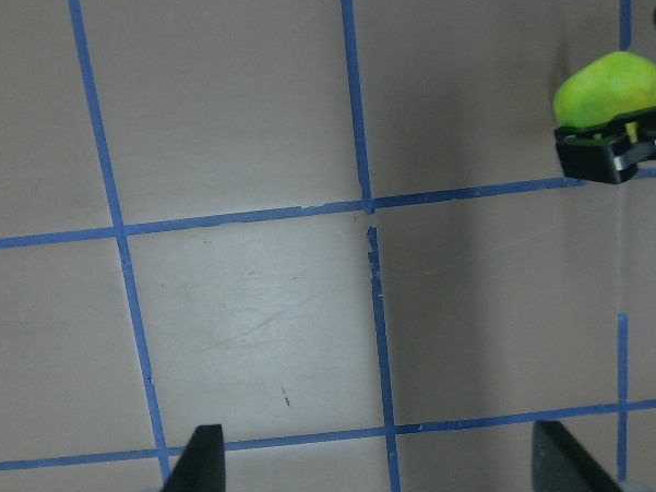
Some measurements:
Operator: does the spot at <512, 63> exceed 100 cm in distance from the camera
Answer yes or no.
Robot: no
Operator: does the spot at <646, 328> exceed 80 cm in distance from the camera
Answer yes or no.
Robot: no
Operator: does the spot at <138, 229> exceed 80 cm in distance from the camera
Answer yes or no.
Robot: no
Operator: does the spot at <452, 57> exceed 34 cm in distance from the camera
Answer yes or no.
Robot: yes
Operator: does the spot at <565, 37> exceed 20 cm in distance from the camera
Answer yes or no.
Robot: yes
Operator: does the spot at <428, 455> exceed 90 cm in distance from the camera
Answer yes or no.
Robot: no
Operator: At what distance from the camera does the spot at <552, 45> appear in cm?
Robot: 44.7
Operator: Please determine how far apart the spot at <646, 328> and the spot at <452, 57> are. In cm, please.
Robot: 32.7
